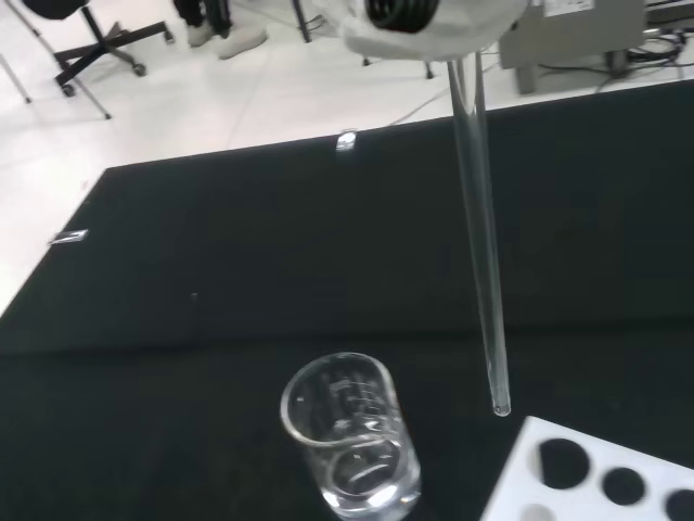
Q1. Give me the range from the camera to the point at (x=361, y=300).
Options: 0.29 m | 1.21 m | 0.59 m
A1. 0.59 m

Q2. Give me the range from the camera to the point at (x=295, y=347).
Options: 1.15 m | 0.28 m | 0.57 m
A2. 0.57 m

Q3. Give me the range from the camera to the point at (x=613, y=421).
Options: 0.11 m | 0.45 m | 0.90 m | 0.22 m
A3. 0.45 m

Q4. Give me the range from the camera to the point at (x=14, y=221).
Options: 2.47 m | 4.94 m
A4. 2.47 m

